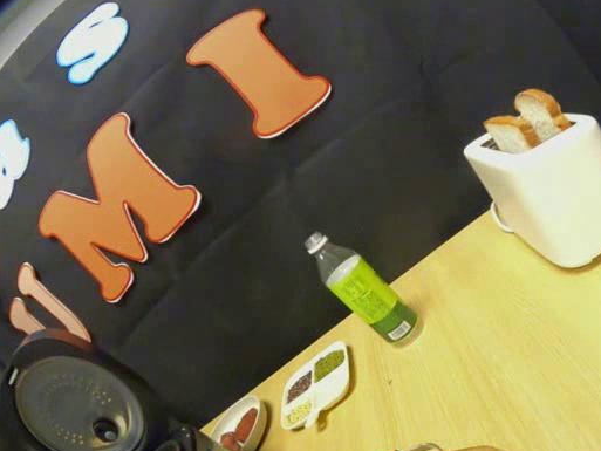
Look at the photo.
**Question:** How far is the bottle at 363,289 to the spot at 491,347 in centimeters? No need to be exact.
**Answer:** 19 cm

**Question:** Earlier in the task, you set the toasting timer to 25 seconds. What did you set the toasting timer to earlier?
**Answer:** I set the toasting timer to 25 seconds.

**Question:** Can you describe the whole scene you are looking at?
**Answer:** The view is tilted, showing a light wooden table against a black backdrop decorated with large orange and pale letters. On the table are a white toaster with bread sticking out, a bottle with a green label, a divided white dish of small foods and a white bowl with reddish-brown items. A dark, rounded object is in the lower left corner.

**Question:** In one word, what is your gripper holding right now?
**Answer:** Nothing

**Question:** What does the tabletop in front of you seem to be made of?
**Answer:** Light-coloured wood

